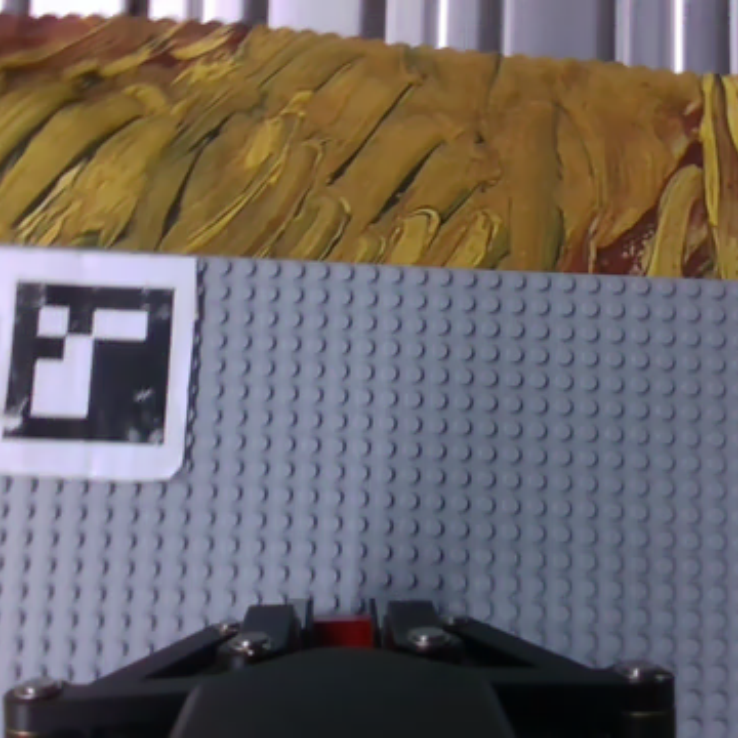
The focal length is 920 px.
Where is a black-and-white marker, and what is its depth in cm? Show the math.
Position in the image: (89, 310)
Edges: (75, 478), (90, 253)
Size in the image = √((90 - 75)² + (478 - 253)²) = 225 px
Physical size ≈ 7.1 cm
Depth = focal length × physical size / size in the image = 920 × 7.1 / 225 = 29.0 cm
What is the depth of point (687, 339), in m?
0.297
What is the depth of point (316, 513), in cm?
29.0
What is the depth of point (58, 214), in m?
0.299
